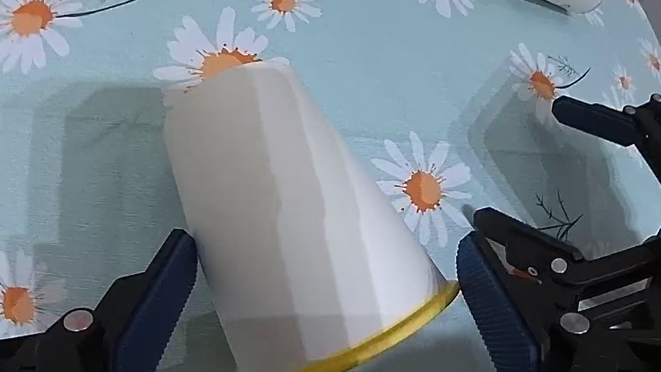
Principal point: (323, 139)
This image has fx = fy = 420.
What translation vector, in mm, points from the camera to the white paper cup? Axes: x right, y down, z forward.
(-8, 24, 105)
